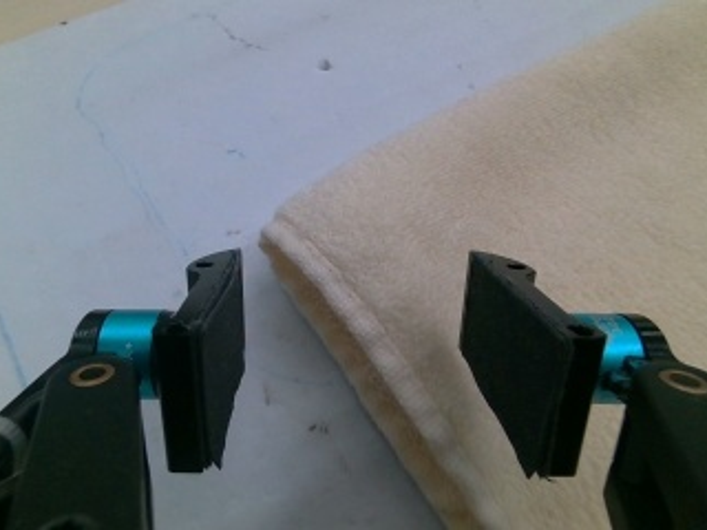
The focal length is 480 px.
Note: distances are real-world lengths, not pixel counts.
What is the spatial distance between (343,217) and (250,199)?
39 millimetres

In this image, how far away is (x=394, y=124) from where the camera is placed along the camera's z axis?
18.0 cm

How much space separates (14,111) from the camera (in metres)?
0.175

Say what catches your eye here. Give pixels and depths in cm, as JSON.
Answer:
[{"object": "towel", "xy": [588, 166], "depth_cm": 17.3}]

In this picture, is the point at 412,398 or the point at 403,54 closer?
the point at 412,398

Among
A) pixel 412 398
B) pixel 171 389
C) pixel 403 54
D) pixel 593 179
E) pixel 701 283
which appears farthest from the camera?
pixel 403 54

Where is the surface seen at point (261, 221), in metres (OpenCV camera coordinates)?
(-0.030, -0.014, 0.154)

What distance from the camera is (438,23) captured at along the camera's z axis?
21.5cm

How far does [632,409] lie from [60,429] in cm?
7.5

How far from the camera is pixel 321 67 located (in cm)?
19.7

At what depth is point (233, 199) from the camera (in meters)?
0.158

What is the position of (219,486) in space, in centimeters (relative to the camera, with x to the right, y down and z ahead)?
(-3.2, 5.4, 11.3)

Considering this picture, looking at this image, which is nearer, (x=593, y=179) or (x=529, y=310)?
(x=529, y=310)

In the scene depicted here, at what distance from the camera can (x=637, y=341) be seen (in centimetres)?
8.0

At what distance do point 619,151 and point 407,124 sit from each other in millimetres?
75

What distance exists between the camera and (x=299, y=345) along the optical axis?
5.21 inches

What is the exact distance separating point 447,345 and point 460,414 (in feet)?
0.058

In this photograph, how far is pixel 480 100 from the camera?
0.602 feet
